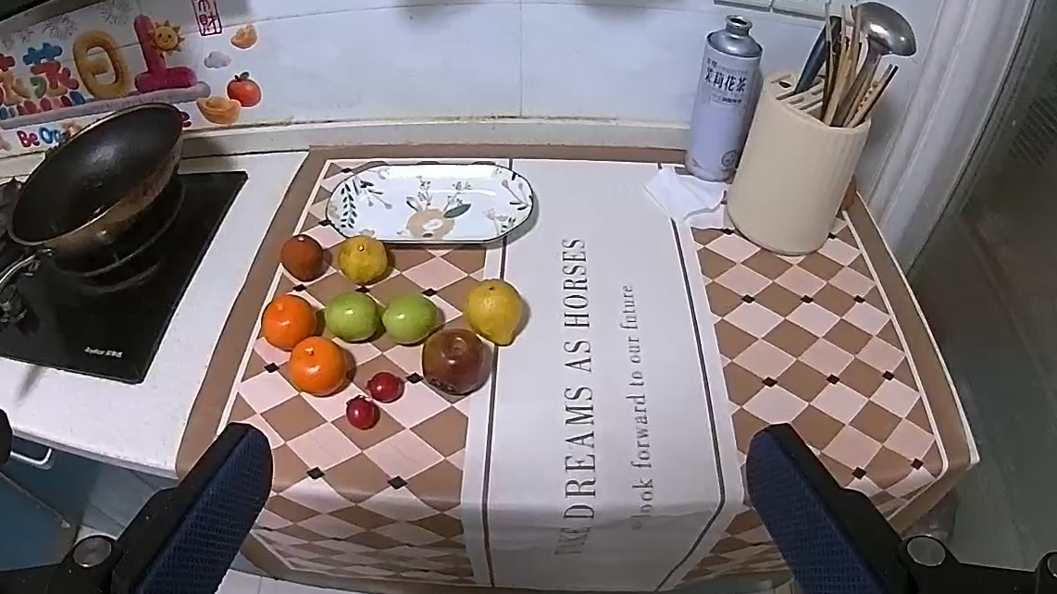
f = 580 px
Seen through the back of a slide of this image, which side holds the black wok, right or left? right
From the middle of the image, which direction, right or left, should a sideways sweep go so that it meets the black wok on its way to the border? left
